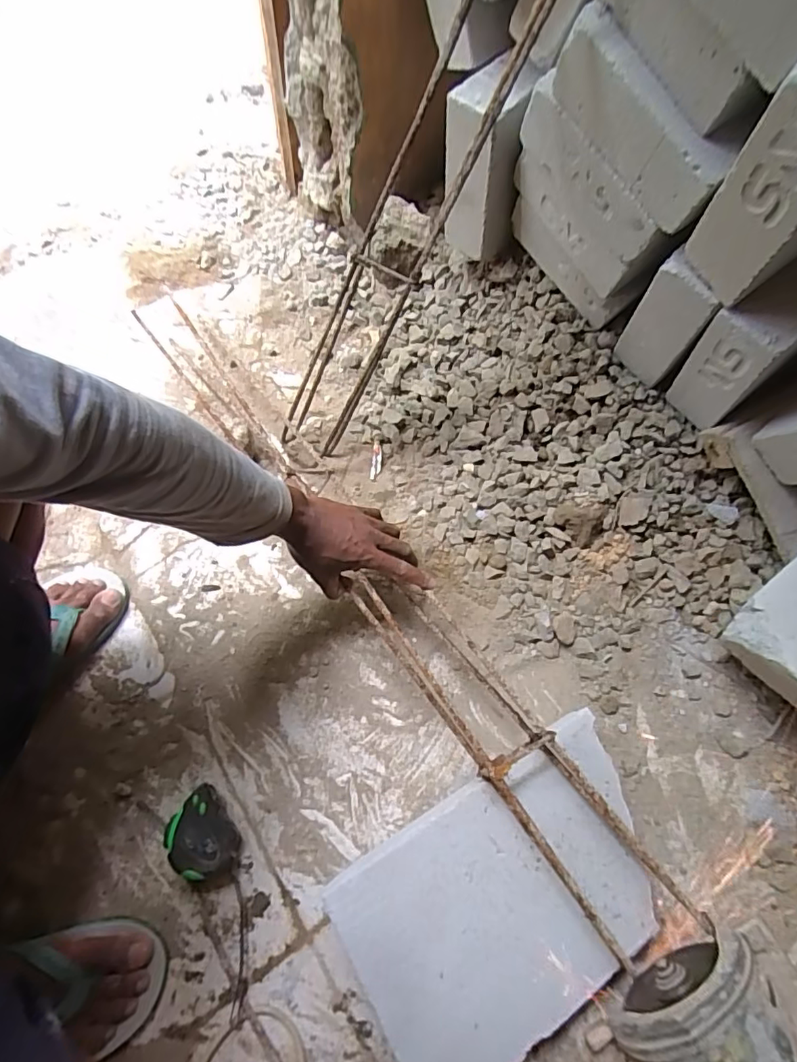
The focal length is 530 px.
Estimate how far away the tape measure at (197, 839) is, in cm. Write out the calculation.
Edges: (191, 793), (230, 874)
True span ≈ 9.6 cm
Span in the image = sqrt((230 - 191)^2 + (874 - 793)^2) = 90 px
Depth = focal length * true span / span in the image = 530 * 9.6 / 90 = 56.5 cm
